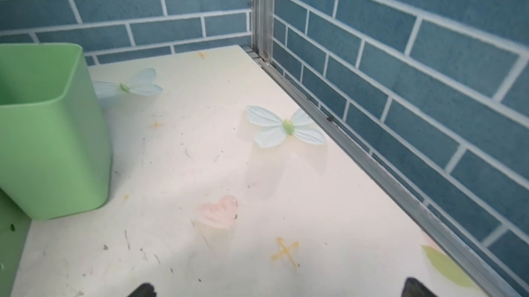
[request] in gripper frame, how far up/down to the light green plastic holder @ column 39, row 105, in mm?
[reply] up by 45 mm
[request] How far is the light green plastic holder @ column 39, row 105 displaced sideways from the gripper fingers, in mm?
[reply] left by 135 mm
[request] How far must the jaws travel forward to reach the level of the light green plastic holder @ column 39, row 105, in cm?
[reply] approx. 8.1 cm
